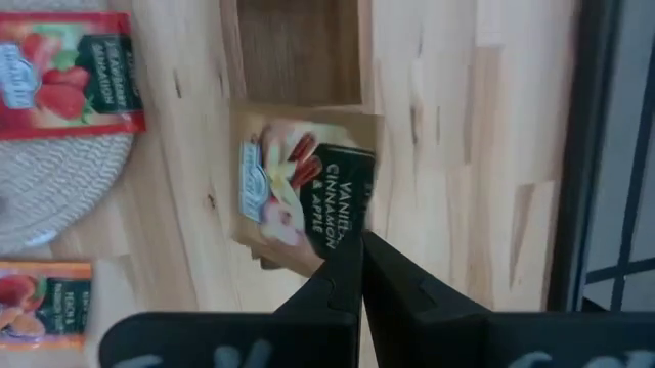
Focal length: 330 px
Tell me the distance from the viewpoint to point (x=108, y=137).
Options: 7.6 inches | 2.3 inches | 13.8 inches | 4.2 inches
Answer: 7.6 inches
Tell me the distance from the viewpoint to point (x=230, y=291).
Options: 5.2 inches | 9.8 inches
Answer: 9.8 inches
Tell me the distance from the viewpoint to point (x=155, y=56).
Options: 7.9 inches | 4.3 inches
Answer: 7.9 inches
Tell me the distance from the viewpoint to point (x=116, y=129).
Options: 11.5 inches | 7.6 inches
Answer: 7.6 inches
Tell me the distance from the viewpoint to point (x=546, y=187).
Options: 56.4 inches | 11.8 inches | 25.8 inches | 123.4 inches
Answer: 11.8 inches
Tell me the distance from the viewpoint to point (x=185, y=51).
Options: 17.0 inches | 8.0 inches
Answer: 8.0 inches
